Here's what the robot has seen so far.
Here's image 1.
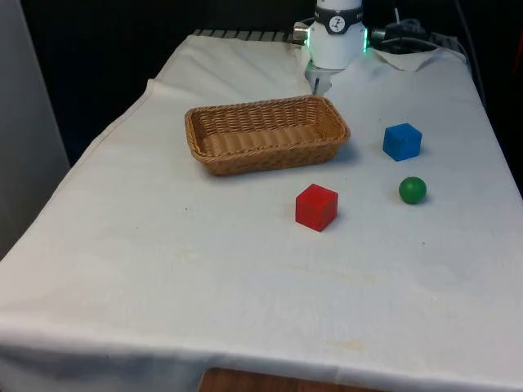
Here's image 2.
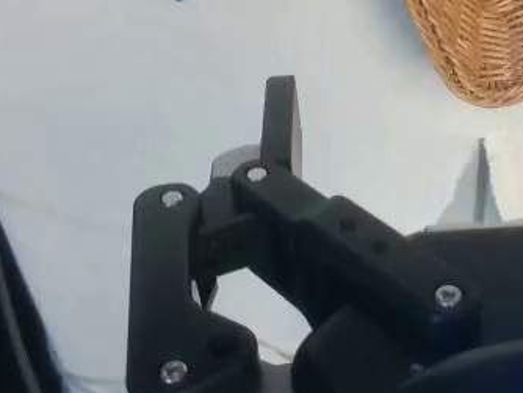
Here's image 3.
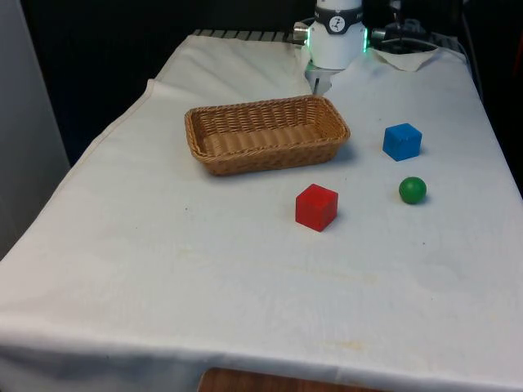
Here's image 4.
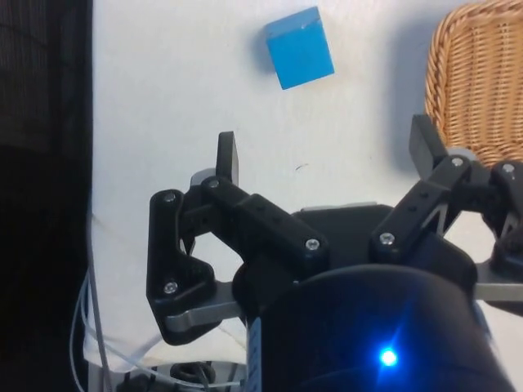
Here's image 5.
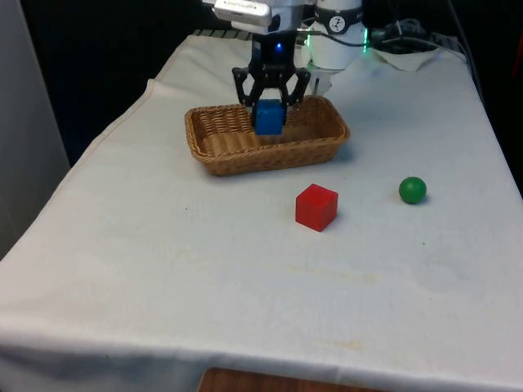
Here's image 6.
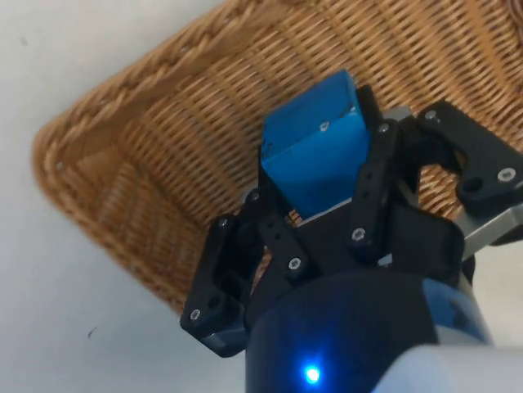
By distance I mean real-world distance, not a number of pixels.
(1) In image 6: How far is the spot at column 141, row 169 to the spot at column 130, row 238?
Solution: The distance is about 49 mm.
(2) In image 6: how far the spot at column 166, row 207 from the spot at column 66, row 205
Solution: Around 76 mm.
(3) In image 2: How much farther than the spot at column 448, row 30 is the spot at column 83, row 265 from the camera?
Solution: My estimate is 257 mm.
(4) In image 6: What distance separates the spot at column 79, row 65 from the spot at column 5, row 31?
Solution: About 43 mm, straight-line.
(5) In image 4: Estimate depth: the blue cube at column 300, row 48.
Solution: Somewhere near 434 mm.
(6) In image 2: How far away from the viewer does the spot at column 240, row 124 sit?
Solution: The spot at column 240, row 124 sits about 695 mm away.
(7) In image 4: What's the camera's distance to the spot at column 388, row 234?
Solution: Its depth is about 134 mm.
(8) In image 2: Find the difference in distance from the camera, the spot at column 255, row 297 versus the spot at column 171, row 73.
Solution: The gap is 166 mm.
